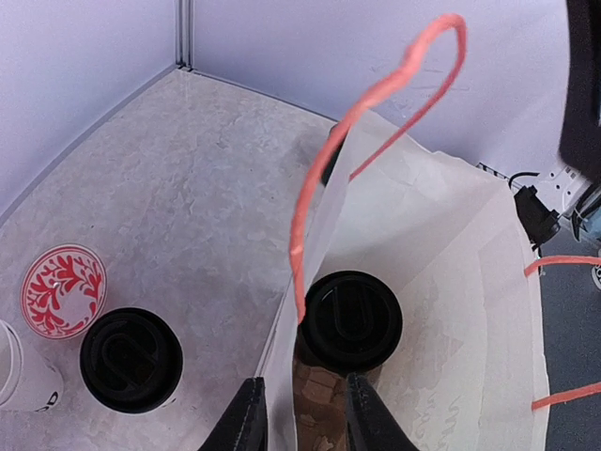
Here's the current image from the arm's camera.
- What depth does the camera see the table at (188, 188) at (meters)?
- ~0.473 meters
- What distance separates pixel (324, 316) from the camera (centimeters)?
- ~26.1 centimeters
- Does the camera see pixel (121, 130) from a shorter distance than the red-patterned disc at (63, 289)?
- no
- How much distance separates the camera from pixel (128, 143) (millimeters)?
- ~506 millimeters
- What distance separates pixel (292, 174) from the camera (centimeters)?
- ~52.5 centimeters
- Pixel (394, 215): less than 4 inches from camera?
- no
